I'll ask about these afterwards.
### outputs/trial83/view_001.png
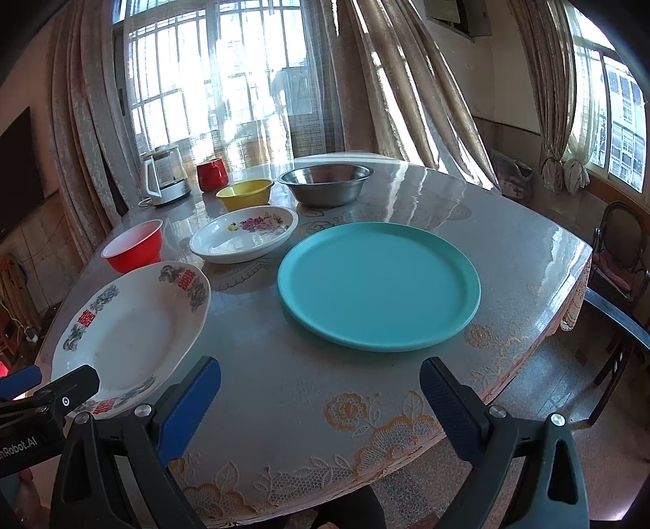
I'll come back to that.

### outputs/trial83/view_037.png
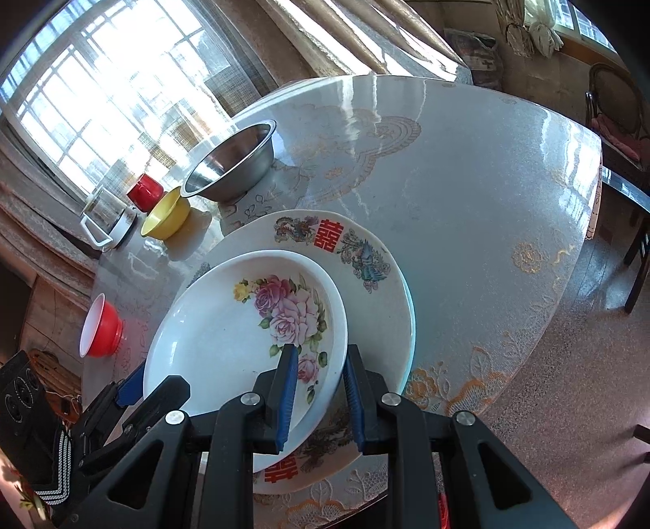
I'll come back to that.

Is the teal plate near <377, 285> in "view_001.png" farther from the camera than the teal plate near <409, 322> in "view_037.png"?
yes
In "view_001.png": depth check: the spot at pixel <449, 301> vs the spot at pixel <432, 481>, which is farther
the spot at pixel <432, 481>
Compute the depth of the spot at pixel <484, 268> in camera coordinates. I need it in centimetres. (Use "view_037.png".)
14.8 cm
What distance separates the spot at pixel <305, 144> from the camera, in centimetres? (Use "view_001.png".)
113.2 cm
